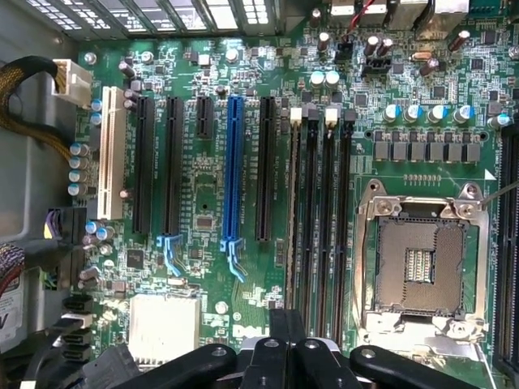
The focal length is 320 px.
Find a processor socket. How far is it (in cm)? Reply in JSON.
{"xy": [422, 260], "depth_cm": 19.4}
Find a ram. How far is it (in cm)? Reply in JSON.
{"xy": [293, 211], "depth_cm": 20.0}
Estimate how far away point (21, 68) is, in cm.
15.8
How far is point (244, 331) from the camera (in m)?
0.21
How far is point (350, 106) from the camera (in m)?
0.20
